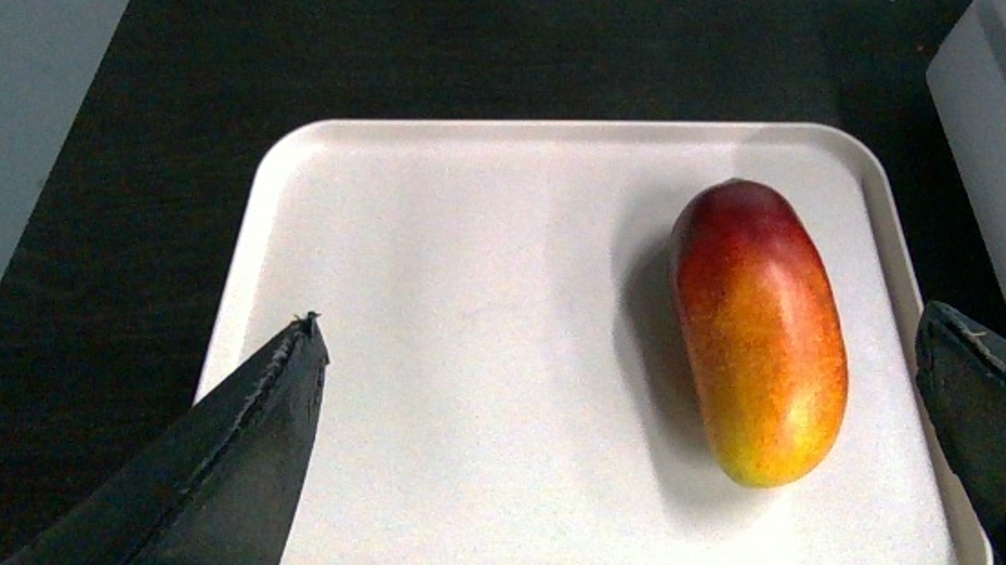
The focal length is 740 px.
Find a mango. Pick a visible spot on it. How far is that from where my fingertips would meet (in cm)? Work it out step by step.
Where the fingertips would meet: pixel (612, 339), depth ≈ 10.0 cm
Mango: pixel (759, 330), depth ≈ 26.0 cm
Ahead = object depth − fingertip depth = 26.0 − 10.0 = 16.0 cm
Right of the fingertips ≈ 6.6 cm
Down from the fingertips ≈ 3.3 cm
Straight-line distance = √(ahead² + right² + down²) = √(16.0² + 6.6² + 3.3²) = 17.6 cm
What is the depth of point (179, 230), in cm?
34.8
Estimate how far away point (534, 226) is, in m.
0.343
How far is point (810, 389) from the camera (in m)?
0.253
